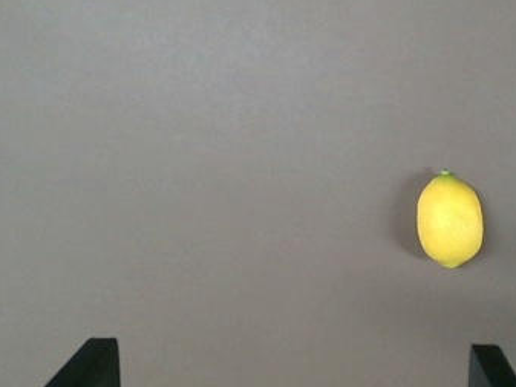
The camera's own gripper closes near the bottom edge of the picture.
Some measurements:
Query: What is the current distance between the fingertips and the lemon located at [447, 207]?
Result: around 40.8cm
